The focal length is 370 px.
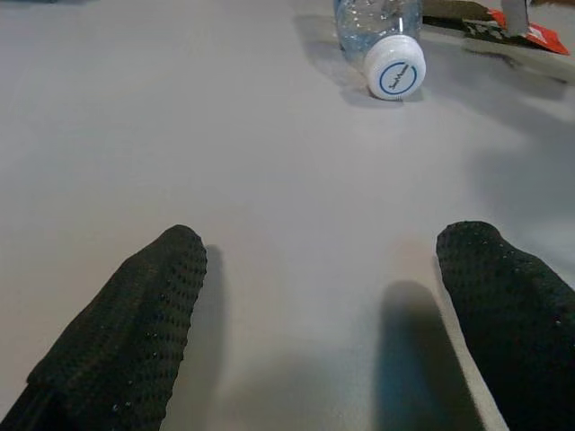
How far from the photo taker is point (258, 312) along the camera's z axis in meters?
0.096

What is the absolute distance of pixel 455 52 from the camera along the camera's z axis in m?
0.242

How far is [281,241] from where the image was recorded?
0.374 ft

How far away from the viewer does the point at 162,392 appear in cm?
7.0

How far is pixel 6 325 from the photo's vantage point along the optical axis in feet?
0.276

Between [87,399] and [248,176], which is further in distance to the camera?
[248,176]

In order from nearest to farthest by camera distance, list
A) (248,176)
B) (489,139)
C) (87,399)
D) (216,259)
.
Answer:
(87,399) < (216,259) < (248,176) < (489,139)

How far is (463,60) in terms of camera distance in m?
0.234

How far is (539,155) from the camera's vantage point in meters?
0.164

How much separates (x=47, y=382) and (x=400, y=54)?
0.182 m

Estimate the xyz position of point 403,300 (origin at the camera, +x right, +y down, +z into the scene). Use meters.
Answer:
(0.032, 0.025, 0.102)

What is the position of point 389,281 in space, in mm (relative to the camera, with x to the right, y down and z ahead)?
(29, 20, 106)

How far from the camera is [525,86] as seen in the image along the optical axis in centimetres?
21.7

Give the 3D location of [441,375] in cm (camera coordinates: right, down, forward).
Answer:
(3.7, 4.0, 8.9)

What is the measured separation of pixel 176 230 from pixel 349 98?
0.413ft

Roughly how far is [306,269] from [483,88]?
17.3cm

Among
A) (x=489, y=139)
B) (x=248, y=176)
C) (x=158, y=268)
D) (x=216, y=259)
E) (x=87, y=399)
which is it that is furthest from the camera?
(x=489, y=139)

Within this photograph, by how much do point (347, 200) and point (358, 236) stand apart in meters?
0.017

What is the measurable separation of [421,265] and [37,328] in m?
0.103

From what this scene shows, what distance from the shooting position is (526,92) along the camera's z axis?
0.689ft

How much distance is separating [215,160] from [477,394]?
4.37 inches

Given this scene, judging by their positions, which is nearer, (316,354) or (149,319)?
(149,319)

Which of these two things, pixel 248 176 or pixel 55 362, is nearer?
pixel 55 362
